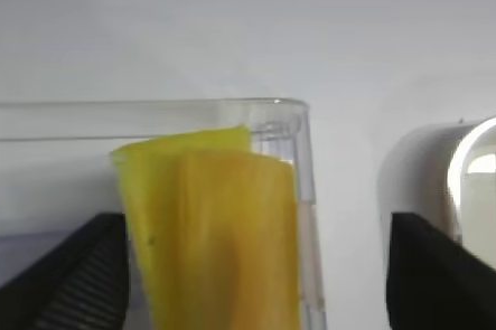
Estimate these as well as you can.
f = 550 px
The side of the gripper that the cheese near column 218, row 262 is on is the left.
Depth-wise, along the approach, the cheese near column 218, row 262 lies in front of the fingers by 2.6 centimeters.
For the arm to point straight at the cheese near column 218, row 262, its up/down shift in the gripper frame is 2.1 centimeters down.
